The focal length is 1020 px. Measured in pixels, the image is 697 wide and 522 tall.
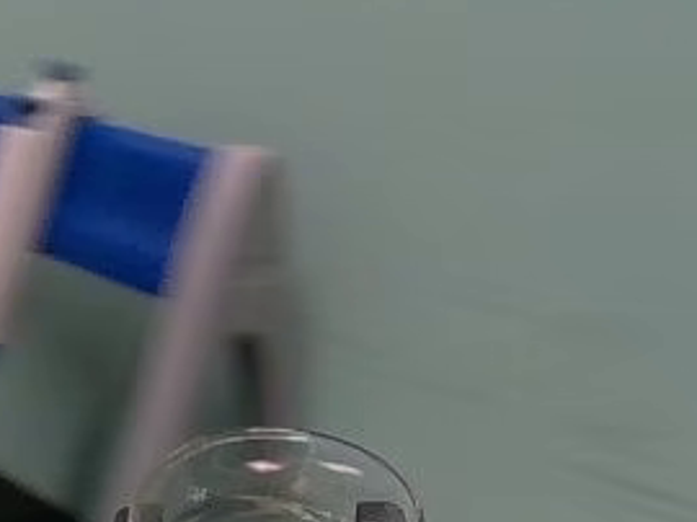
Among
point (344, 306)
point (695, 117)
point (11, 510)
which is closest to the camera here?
point (695, 117)

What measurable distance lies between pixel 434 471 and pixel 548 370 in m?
0.08

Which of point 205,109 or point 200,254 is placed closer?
point 200,254

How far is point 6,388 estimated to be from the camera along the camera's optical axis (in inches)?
26.37

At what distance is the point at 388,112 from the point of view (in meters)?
0.49

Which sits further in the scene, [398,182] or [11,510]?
[11,510]

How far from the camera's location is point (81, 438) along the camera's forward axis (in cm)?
63.3

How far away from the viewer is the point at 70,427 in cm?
63.7

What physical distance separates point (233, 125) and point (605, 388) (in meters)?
0.23

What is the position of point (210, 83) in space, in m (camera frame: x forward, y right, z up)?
(0.544, -0.075, 0.096)

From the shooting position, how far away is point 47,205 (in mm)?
466

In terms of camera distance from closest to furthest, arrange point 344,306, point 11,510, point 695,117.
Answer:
point 695,117, point 344,306, point 11,510

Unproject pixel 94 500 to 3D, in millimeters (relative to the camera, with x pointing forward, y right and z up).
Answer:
(631, -160, -151)

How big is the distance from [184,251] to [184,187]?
0.03 m

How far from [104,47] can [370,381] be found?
0.826 feet

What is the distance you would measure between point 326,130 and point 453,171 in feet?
0.24

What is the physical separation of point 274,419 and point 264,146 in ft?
0.47

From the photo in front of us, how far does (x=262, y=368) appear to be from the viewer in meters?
0.46

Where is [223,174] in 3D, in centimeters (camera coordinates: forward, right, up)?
(41.9, -5.2, 3.6)

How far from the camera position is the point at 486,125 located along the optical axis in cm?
46.1

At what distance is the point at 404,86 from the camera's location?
48.2 cm

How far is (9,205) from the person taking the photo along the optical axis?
0.45 meters
